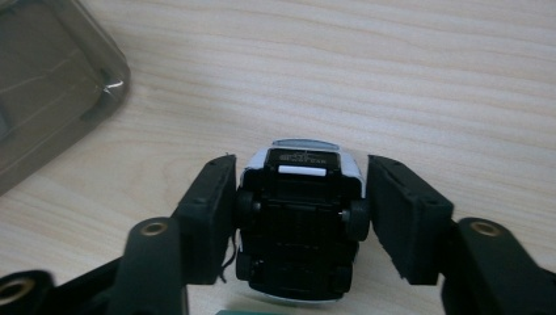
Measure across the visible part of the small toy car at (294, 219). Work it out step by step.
Physical size ≈ 3.9 cm
Endpoints: (236, 219), (369, 219)
Apparent size = 369 − 236 = 133 px
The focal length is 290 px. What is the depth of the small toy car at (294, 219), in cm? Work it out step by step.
Depth = focal length × physical size / apparent size = 290 × 3.9 / 133 = 8.5 cm
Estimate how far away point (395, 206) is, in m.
0.076
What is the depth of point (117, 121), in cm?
15.6
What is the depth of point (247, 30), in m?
0.165
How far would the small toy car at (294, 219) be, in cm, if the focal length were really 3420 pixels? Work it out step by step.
Depth = focal length × physical size / apparent size = 3420 × 3.9 / 133 = 100.3 cm
